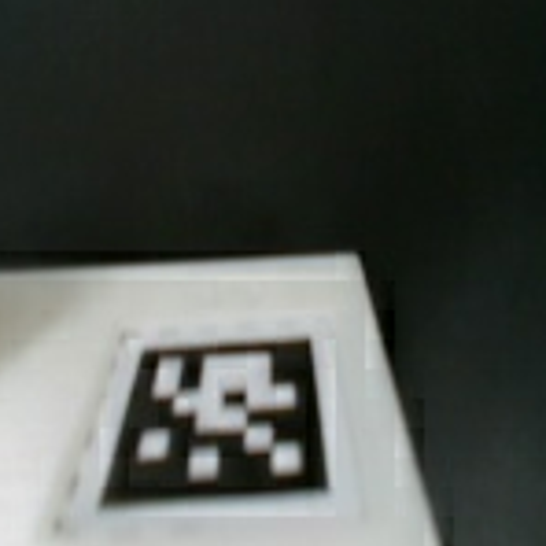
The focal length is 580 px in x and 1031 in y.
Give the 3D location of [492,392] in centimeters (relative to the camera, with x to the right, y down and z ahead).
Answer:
(3.7, 1.1, 9.8)

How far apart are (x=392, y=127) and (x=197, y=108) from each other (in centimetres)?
3.1

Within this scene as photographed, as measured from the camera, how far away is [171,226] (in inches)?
3.67

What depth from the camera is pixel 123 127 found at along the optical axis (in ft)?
0.298

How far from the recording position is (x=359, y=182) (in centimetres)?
9.2

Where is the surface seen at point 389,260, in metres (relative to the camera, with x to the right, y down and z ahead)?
(0.019, -0.001, 0.094)

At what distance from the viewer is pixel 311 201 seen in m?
0.093

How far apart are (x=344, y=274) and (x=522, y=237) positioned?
1.22 inches

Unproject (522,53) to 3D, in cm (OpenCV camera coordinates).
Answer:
(3.8, -1.9, 8.9)

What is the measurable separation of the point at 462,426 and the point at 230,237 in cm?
4.4

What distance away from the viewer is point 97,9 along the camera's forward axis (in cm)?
8.8

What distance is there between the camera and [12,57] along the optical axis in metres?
0.089

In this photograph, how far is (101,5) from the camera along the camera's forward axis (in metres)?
0.088

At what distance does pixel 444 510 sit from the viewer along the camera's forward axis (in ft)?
0.333

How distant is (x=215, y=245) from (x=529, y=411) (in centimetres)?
5.5

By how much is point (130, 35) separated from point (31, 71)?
15 millimetres

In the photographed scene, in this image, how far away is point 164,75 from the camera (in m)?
0.090
